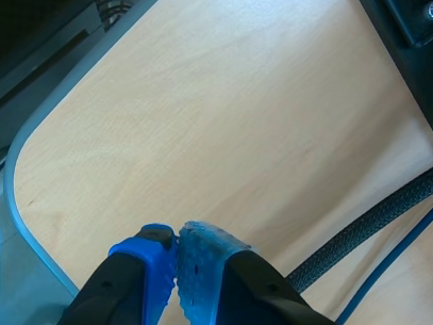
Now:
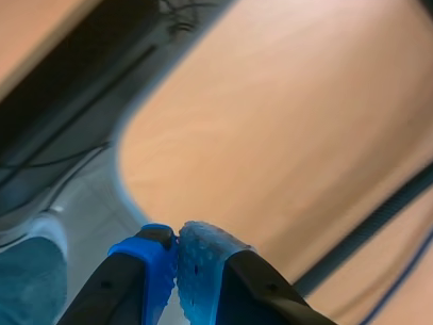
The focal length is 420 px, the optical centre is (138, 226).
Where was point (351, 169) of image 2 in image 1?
[286, 207]
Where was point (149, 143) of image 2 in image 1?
[52, 166]
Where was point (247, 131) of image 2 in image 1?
[169, 158]
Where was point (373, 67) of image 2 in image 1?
[317, 91]
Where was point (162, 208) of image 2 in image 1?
[67, 243]
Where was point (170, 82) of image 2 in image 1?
[78, 93]
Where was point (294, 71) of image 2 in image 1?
[226, 90]
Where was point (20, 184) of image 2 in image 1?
out of view
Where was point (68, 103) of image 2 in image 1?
out of view
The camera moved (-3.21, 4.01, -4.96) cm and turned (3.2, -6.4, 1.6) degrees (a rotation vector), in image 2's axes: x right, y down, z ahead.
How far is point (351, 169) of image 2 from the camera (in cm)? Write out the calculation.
In image 1: (286, 207)
Lens distortion: small
Corrected for the turn = (286, 207) rotated by (-3.2, 6.4, -1.6) degrees = (341, 225)
Parallax in y = 225 - 169 = 56 px
Pixels from centre = 225 - 226 = -1 px
Depth = (focal length × move down - pixels from centre × move ahead) / parallax = (420 × 4.01 - (-1) × (-4.96)) / 56 = (1684.2 - 4.96) / 56 = 1679.24 / 56 = 30.0 cm
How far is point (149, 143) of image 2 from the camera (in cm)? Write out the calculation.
In image 1: (52, 166)
Lens distortion: small
Corrected for the turn = (52, 166) rotated by (-3.2, 6.4, -1.6) degrees = (99, 192)
Parallax in x = 99 - 149 = -50 px
Pixels from centre = 99 - 138 = -39 px
Depth = (focal length × move right - pixels from centre × move ahead) / parallax = (420 × (-3.21) - (-39) × (-4.96)) / (-50) = (-1348.2 - 193.44) / (-50) = -1541.64 / (-50) = 30.8 cm
